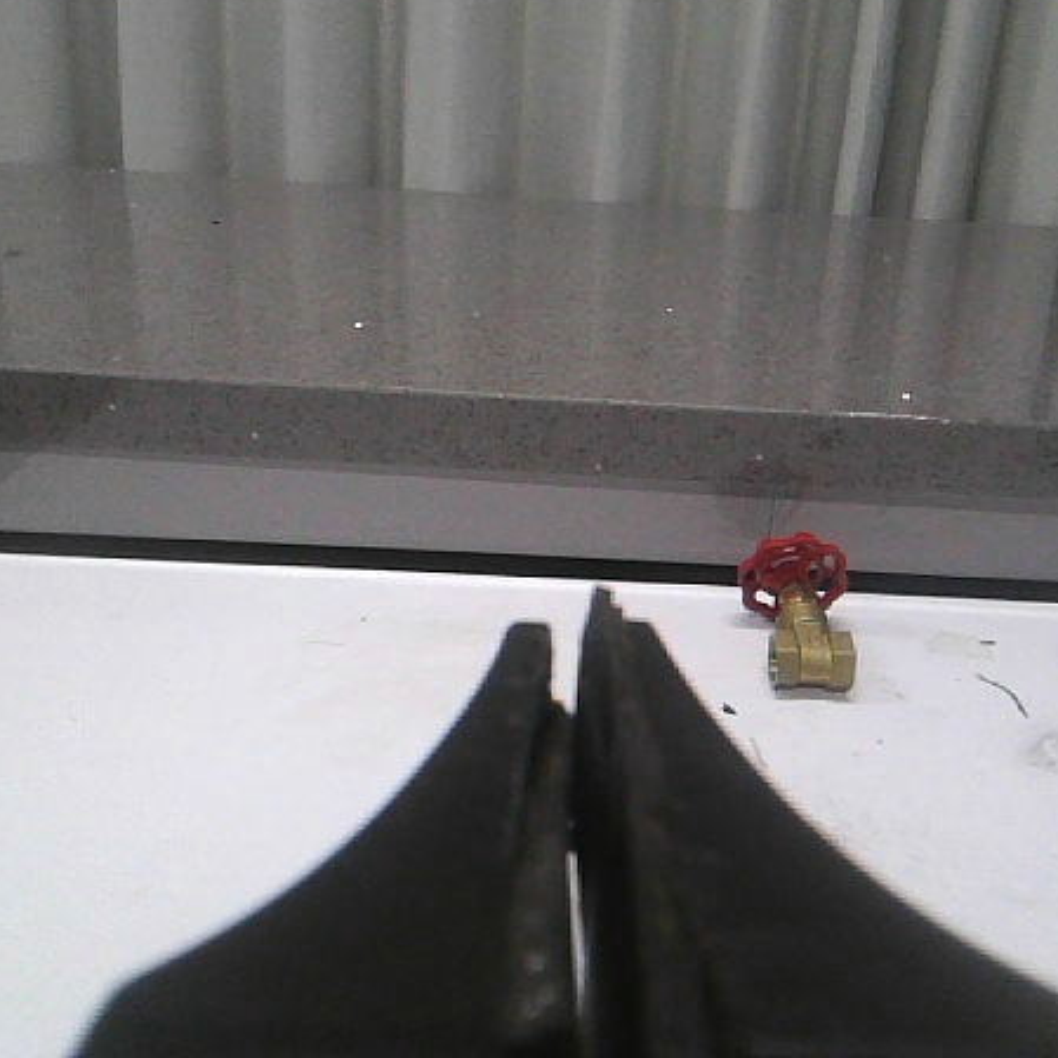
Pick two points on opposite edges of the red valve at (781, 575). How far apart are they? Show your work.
Physical size: about 4.9 cm
Opposite edges: (740, 581), (845, 566)
Size in the image = sqrt((845 - 740)^2 + (581 - 566)^2) = 106 px
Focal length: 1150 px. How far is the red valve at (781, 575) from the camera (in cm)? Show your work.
Depth = focal length * physical size / size in the image = 1150 * 4.9 / 106 = 53.2 cm
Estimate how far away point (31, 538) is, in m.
0.58
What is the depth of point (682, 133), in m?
1.16
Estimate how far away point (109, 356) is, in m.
0.57
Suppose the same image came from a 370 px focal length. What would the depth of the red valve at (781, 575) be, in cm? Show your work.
Depth = focal length * physical size / size in the image = 370 * 4.9 / 106 = 17.1 cm
